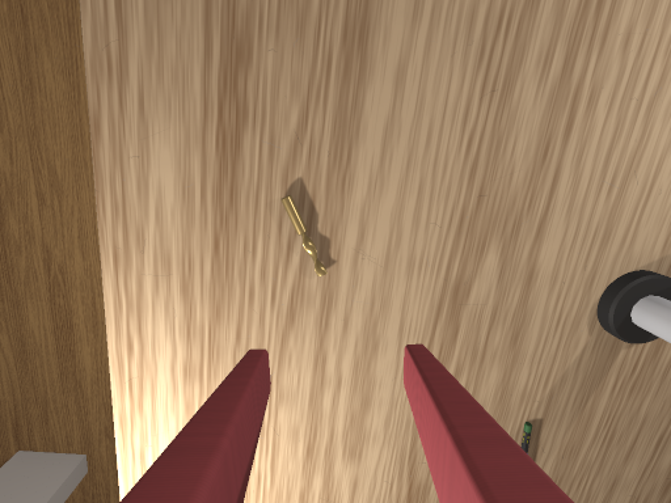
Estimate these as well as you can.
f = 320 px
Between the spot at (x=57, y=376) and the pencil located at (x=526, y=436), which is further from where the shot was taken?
The spot at (x=57, y=376).
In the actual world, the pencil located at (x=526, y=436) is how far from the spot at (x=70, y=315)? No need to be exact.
About 1.66 metres.
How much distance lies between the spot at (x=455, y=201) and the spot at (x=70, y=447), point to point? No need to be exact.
About 2.08 metres.
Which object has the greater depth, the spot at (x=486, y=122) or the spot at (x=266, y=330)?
The spot at (x=266, y=330).
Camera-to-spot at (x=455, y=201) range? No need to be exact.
About 0.36 metres.
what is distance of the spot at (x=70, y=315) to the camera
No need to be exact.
About 1.37 metres.
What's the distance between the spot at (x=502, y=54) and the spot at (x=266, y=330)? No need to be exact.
About 0.39 metres.
